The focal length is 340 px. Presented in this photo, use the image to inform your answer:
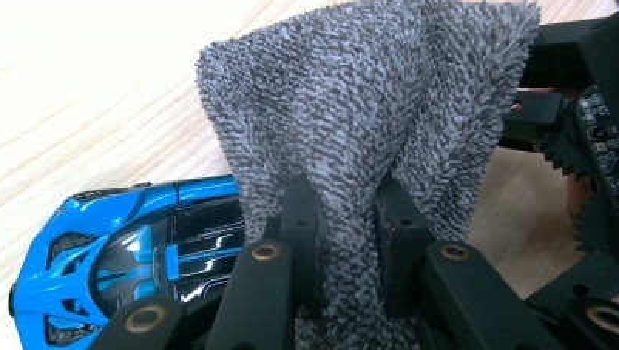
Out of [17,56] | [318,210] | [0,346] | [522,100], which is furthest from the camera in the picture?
[17,56]

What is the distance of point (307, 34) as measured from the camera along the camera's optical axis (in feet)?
0.310

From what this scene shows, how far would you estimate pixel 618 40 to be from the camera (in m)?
0.088

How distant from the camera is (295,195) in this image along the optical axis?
0.084 m

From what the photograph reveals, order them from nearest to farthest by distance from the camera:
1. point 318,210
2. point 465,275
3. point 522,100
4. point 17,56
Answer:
point 465,275 → point 318,210 → point 522,100 → point 17,56

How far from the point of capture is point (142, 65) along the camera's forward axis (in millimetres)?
168

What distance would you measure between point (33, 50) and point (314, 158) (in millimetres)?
169

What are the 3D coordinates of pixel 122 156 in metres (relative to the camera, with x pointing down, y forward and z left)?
(-0.008, 0.152, 0.086)

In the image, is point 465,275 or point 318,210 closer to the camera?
point 465,275

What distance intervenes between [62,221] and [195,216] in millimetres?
49

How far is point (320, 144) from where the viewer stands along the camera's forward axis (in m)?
0.086

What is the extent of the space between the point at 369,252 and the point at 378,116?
3.4cm

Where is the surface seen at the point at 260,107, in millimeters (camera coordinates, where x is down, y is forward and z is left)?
(-20, 97, 14)

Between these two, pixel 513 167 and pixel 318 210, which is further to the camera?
pixel 513 167

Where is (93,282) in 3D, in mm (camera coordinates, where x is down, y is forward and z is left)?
(37, 114, 75)

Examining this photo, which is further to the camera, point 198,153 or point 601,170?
point 198,153

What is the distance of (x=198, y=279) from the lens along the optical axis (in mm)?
112

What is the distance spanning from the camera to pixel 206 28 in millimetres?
179

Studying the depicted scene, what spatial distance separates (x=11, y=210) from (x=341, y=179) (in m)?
0.147

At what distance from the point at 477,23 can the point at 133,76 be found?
15.3cm

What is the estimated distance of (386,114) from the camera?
86 millimetres

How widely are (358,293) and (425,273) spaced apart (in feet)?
0.056

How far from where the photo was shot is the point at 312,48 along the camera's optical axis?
0.094 metres
